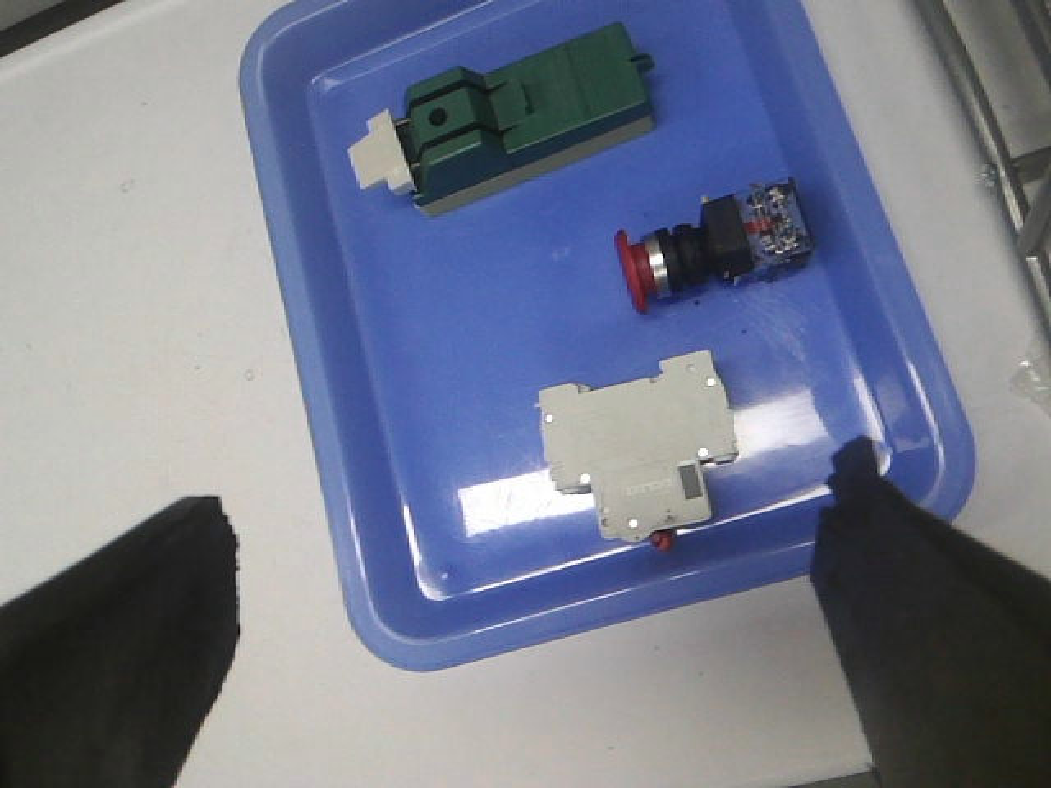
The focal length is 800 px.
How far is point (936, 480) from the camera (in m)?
0.303
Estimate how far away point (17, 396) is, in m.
0.447
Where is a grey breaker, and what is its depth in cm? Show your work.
Location: (641, 445)
Endpoints: (553, 481), (735, 437)
Size in the image = √((735 - 553)² + (481 - 437)²) = 187 px
True size ≈ 7.4 cm
Distance from the camera = focal length · true size / size in the image = 800 · 7.4 / 187 = 31.7 cm
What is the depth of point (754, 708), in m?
0.332
